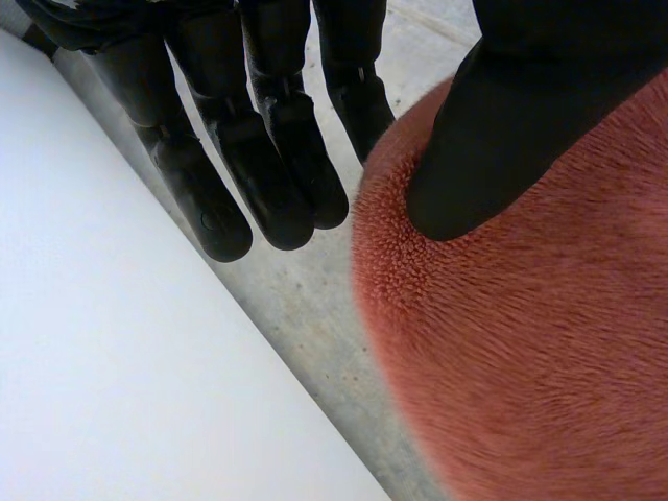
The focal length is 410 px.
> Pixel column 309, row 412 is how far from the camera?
56.6 cm
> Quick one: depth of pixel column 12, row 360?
30.8 cm
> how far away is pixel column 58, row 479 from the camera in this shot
26.9 cm
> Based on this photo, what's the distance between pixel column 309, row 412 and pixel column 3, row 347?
36.7 cm
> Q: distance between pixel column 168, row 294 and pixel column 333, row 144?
35.7 cm
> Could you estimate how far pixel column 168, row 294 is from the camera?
55.0 cm
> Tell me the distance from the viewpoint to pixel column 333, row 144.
69.4 cm
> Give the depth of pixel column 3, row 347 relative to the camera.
31.2 cm
